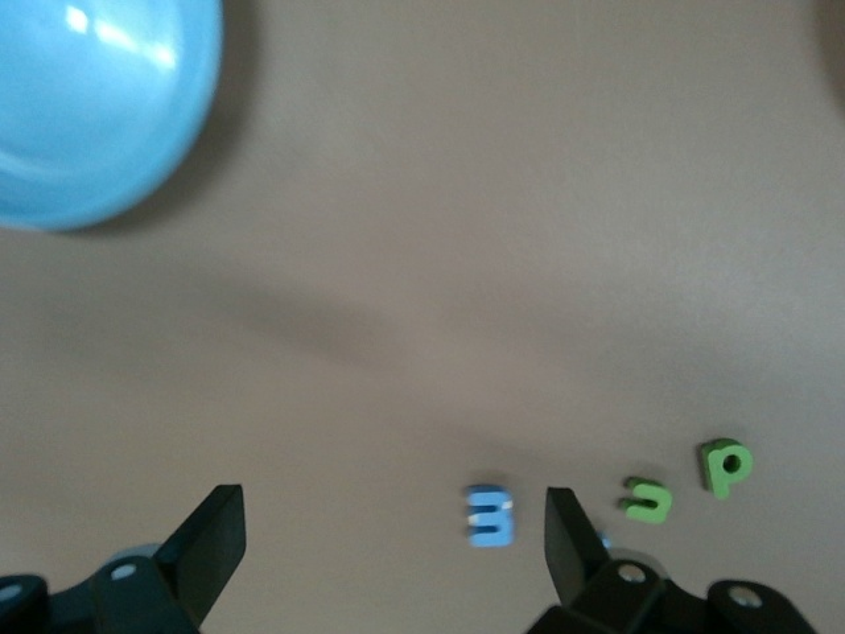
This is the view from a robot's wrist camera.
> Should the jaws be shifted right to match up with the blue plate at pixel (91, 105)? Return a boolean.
false
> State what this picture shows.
A robot gripper's two black fingers reach over a plain greyish-beige surface with a few small letter-shaped pieces and part of a round blue dish on it.
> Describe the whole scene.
The camera looks down on a mostly bare, greyish-beige surface with soft shadows across it. A shiny blue round dish is cut off by the top left corner, while small blue and green character-shaped pieces lie toward the lower right. Two black gripper fingers come in from the bottom edge.
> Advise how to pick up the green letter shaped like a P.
Close the fingertips gently on its opposite outer edges, keeping low to the surface because it's thin.
